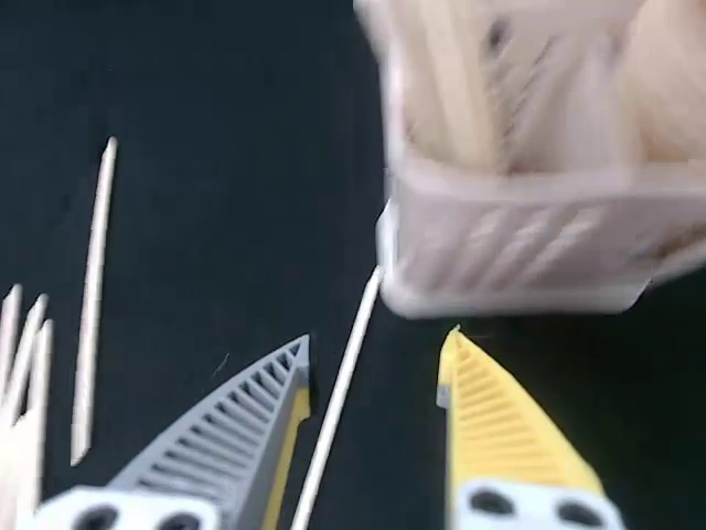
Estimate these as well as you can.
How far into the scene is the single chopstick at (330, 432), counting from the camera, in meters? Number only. 0.266
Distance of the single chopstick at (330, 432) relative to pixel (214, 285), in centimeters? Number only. 10.5
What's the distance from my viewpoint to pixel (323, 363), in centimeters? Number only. 27.5
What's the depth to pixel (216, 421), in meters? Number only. 0.094
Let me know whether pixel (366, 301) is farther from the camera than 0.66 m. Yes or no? no
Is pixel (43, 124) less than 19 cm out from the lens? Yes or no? no
